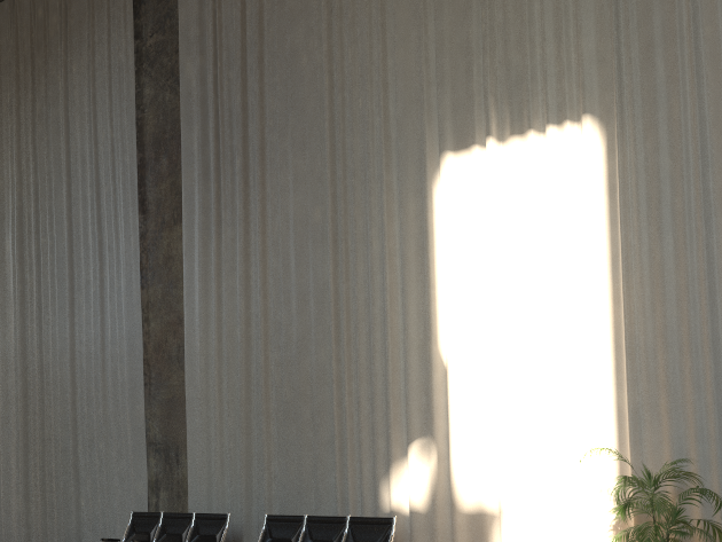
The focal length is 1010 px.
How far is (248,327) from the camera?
12125 mm

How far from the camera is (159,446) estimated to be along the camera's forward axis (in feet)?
43.6

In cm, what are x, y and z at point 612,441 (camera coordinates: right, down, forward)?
(224, 151, 880)

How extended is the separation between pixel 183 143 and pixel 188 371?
2911 mm

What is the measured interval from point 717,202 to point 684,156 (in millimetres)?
499

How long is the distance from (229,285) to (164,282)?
1.53m

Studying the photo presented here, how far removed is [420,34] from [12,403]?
348 inches

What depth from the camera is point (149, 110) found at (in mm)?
14108

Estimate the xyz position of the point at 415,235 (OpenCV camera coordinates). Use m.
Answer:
(0.56, -0.36, 10.57)

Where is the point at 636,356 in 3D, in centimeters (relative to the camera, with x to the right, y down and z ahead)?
(241, 75, 875)

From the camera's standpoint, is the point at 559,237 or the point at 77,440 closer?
the point at 559,237

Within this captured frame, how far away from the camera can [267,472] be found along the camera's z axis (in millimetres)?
11597

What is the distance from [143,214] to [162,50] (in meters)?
2.16

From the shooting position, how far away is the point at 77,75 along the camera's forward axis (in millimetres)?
15039

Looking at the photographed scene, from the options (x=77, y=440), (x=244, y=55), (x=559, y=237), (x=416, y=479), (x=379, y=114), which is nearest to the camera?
(x=559, y=237)

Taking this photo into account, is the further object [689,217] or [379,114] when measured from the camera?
[379,114]

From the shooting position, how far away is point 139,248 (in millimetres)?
13743

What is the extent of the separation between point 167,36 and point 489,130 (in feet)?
18.9

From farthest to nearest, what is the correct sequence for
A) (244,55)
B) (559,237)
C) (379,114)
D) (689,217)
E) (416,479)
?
(244,55)
(379,114)
(416,479)
(559,237)
(689,217)

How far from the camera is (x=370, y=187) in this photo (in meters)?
11.0

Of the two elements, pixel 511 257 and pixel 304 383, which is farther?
pixel 304 383

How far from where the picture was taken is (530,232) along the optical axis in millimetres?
9620

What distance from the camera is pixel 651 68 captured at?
9013 millimetres
